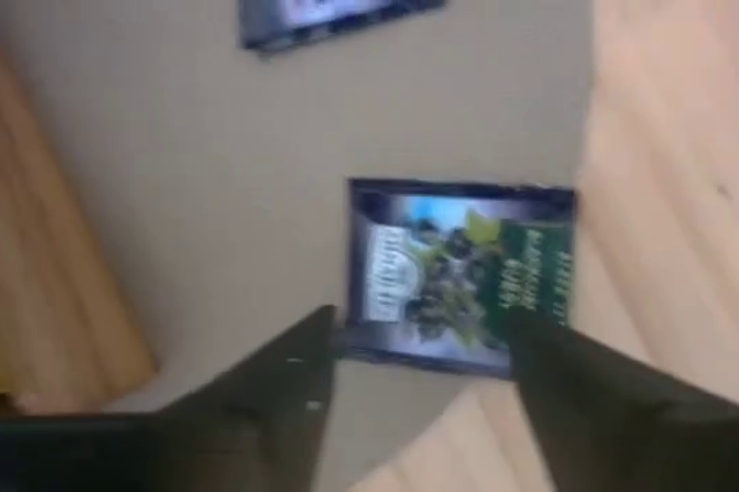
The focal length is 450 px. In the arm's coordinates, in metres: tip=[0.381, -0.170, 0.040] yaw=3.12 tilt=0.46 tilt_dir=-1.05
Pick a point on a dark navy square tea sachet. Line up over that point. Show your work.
Dark navy square tea sachet: pixel (459, 276)
Spot straight below the gripper: (449, 306)
Error right in the picture ≈ 0.004 m
Error up in the picture ≈ 0.011 m
Picture right, in the arm's axes = (cos(yaw), sin(yaw)) = (cos(3.12), sin(3.12)) = (-1.000, 0.022)
Picture up, in the arm's axes = (-sin(yaw), cos(yaw)) = (-0.022, -1.000)
Move = error right · picture right + error up · picture up = 0.004 · (-1.000, 0.022) + 0.011 · (-0.022, -1.000) = (-0.004, -0.011) m
Goal = tip + move = (0.381, -0.170) + (-0.004, -0.011) = (0.377, -0.181) m
Distance to move = √((-0.004)² + (-0.011)²) = 0.012 m
Lined up already (within 0.02 m)? 0.012 < 0.02, so yes
